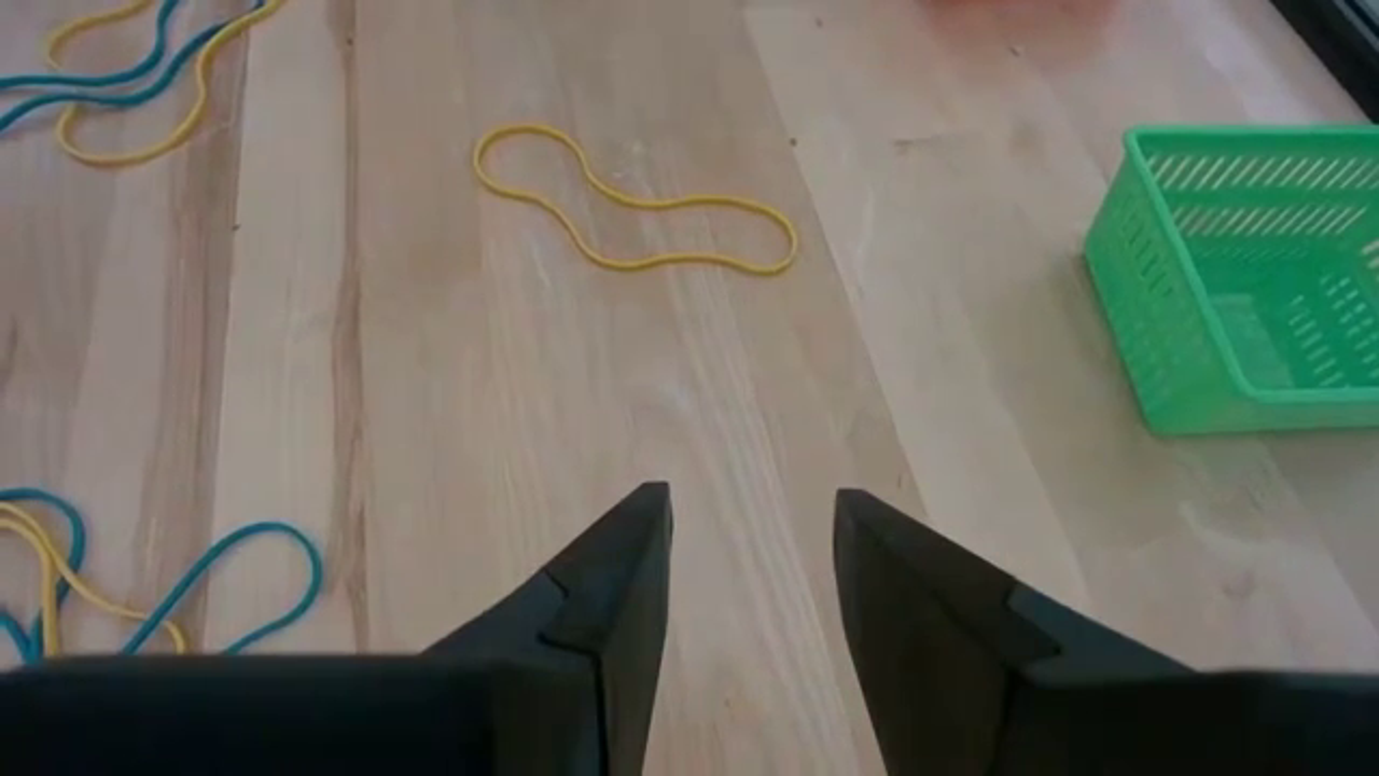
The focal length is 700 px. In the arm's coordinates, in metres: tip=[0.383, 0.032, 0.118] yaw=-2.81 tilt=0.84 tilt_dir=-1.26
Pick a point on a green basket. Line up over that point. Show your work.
Green basket: pixel (1233, 240)
Where the gripper would land: (721, 634)
Offset right in the image: about 0.225 m
Offset up in the image: about 0.162 m
Image right, in the arm's axes = (cos(yaw), sin(yaw)) = (cos(-2.81), sin(-2.81)) = (-0.946, -0.326)
Image up, in the arm's axes = (-sin(yaw), cos(yaw)) = (0.326, -0.946)
Move = offset right * image right + offset up * image up = 0.225 * (-0.946, -0.326) + 0.162 * (0.326, -0.946) = (-0.160, -0.227) m
New position = tip + move = (0.383, 0.032) + (-0.160, -0.227) = (0.223, -0.195) m
Length of the move = sqrt((-0.160)^2 + (-0.227)^2) = 0.278 m
Lined up before the move (within 0.02 m)? 0.278 >= 0.02, so no
